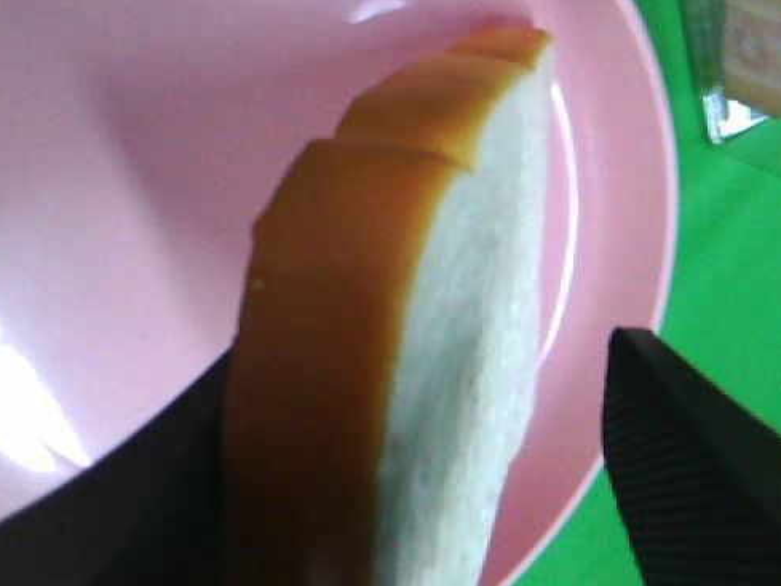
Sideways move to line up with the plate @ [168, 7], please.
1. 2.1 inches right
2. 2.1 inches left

2.

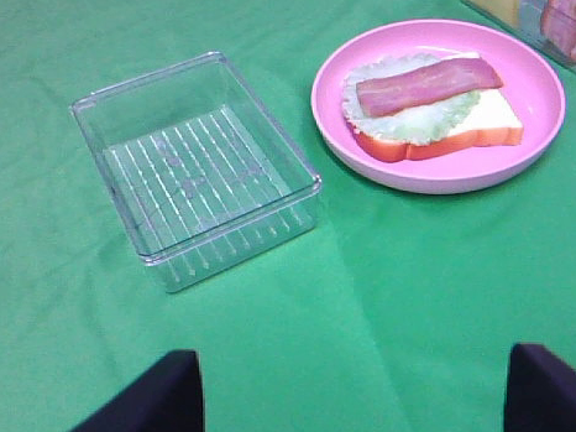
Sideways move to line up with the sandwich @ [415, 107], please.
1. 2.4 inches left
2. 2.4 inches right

2.

